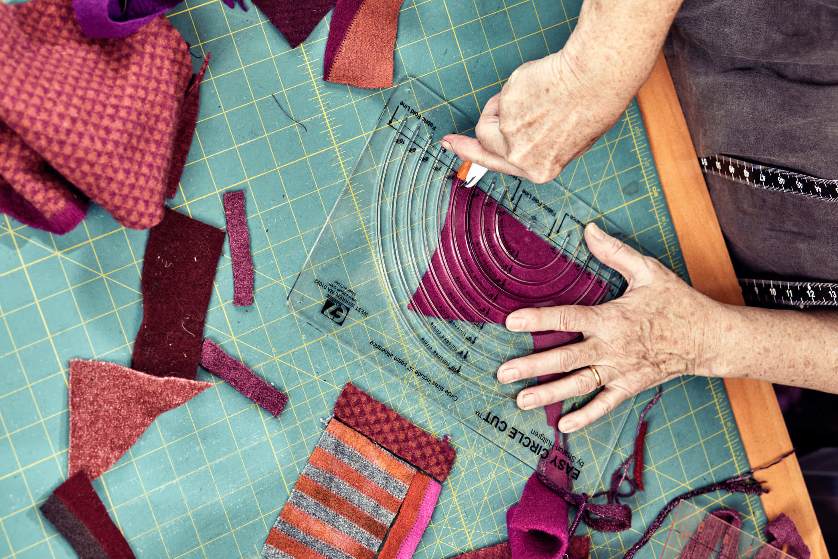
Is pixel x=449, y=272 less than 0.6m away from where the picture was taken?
Yep
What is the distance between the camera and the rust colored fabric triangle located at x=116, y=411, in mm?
410mm
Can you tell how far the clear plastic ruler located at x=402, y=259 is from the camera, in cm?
43.7cm
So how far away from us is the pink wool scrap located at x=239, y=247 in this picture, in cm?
42.3cm
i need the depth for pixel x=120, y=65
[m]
0.388m
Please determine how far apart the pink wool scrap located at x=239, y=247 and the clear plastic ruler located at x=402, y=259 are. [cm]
12.3cm
